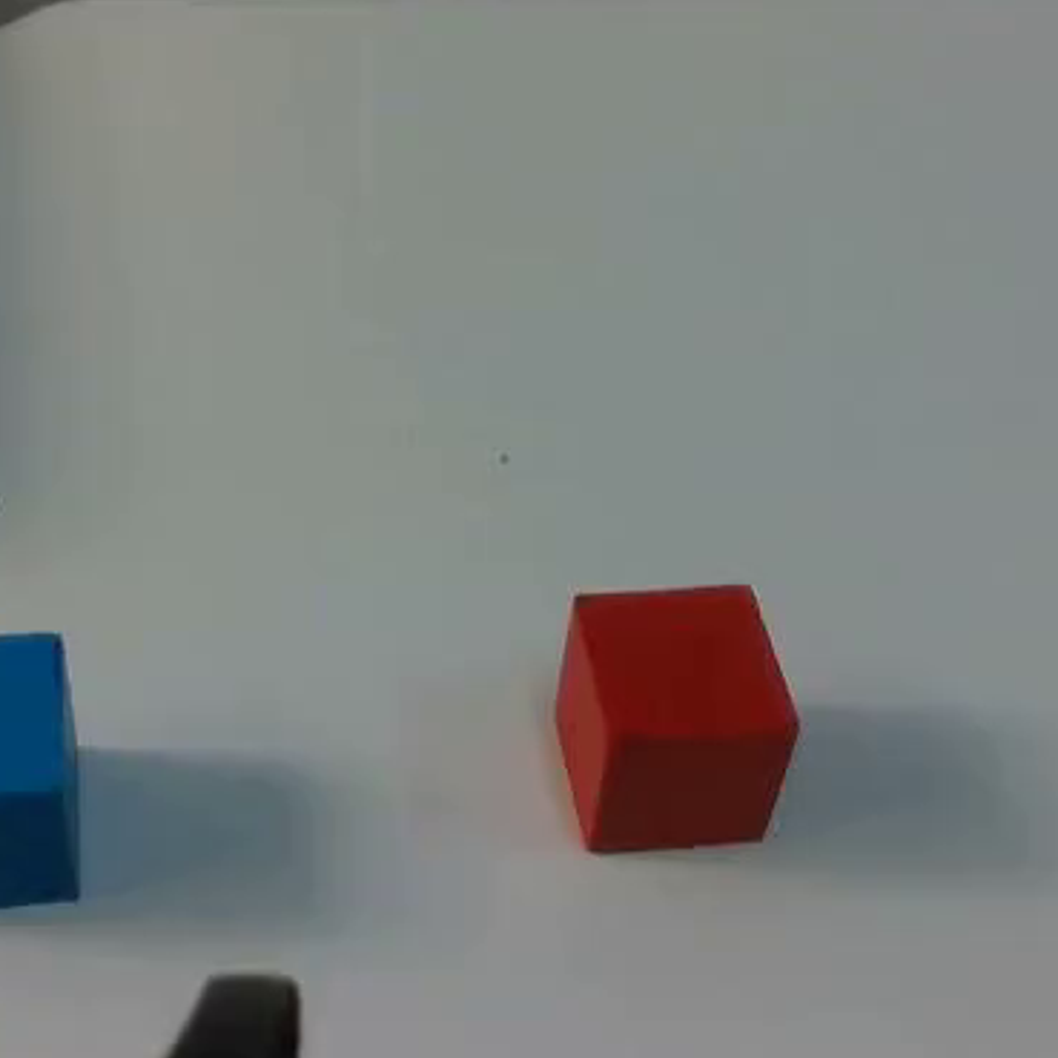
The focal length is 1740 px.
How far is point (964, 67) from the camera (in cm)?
72.4
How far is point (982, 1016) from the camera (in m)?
0.435
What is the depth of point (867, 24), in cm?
74.4
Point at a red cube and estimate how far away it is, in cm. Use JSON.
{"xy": [675, 706], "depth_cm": 43.2}
